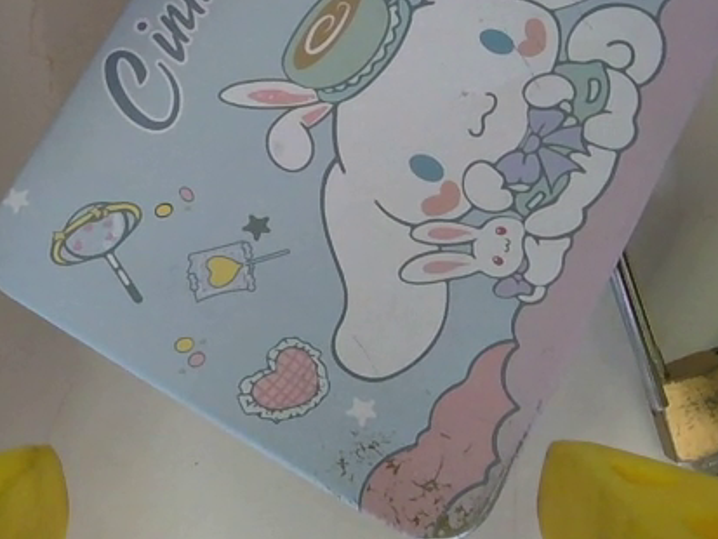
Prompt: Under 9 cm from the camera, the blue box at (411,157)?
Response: no

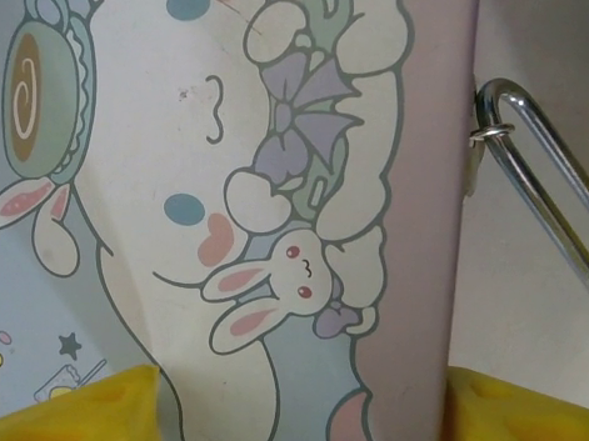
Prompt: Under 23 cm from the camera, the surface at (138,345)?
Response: yes

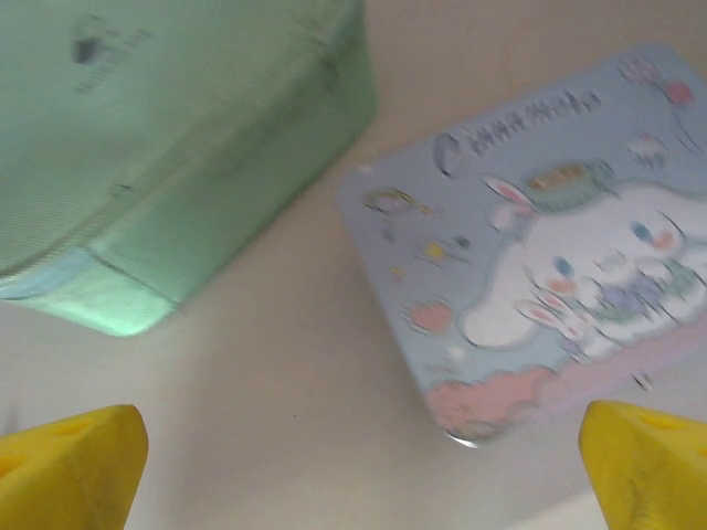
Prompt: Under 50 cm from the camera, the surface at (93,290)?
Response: yes

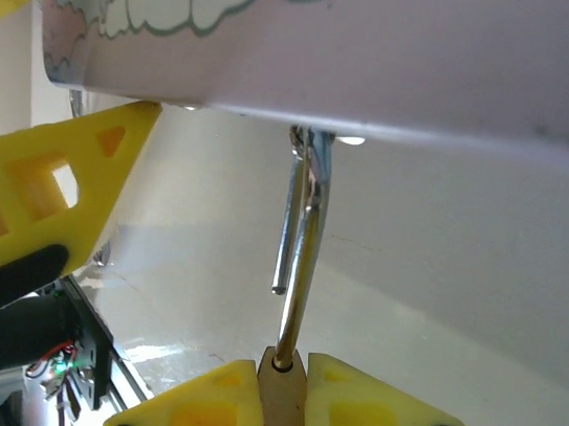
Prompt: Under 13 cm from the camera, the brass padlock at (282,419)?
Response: yes

